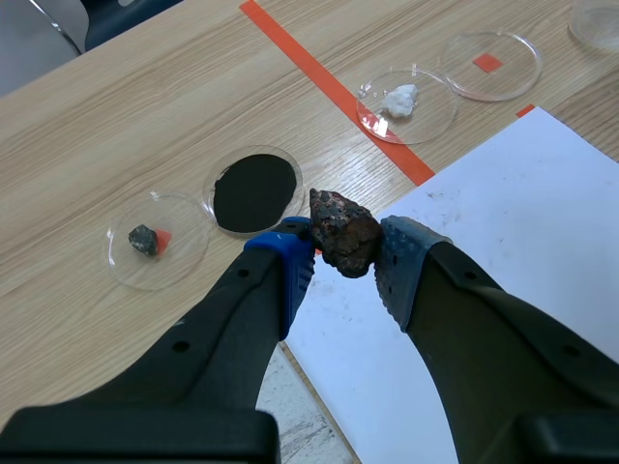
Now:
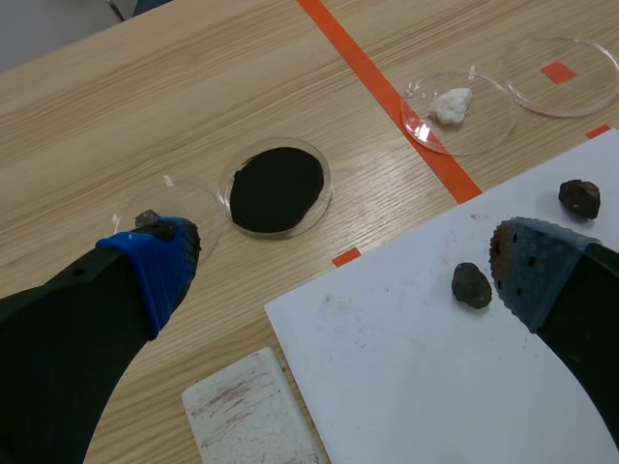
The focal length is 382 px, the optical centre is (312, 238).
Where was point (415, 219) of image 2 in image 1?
[381, 204]
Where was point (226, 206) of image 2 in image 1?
[211, 213]
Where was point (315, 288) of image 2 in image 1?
hidden
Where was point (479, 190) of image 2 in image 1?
[432, 172]
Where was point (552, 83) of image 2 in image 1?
[483, 73]
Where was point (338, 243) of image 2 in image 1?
hidden
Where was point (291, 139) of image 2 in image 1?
[262, 146]
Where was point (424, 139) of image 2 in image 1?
[380, 133]
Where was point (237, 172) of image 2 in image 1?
[217, 181]
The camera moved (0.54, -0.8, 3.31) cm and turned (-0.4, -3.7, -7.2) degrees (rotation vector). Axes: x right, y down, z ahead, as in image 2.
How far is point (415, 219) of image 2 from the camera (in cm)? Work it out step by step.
Match in image 1: (381, 204)
Lens distortion: small
With the camera's turn undone = (381, 204) rotated by (0.4, 3.7, 7.2) degrees = (411, 211)
Disparity in y = 211 - 219 = -8 px, too small to triangulate
Depth ~ 27.3 cm
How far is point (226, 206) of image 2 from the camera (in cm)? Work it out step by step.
Match in image 1: (211, 213)
Lens distortion: small
With the camera's turn undone = (211, 213) rotated by (0.4, 3.7, 7.2) degrees = (241, 200)
Disparity in x = 241 - 226 = 15 px
Pixels from centre = 241 - 312 = -71 px
Depth = (focal length * move right - pixels from centre * move ahead) / disparity = (382 * 0.54 - (-71) * 3.31) / 15 = (206.28 - (-235.01)) / 15 = 441.29 / 15 = 29.4 cm
